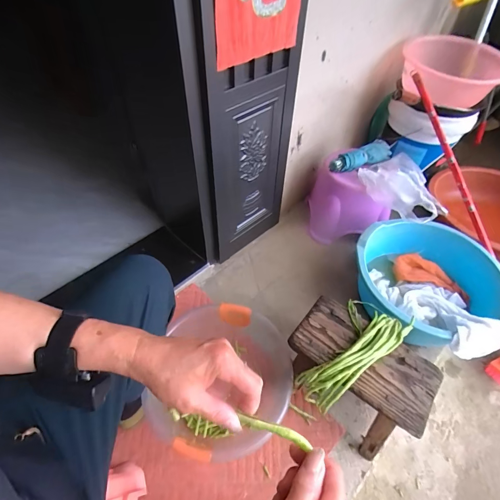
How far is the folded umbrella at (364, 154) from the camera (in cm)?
80.9
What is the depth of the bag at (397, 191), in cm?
79.6
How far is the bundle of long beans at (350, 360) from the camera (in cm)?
61.5
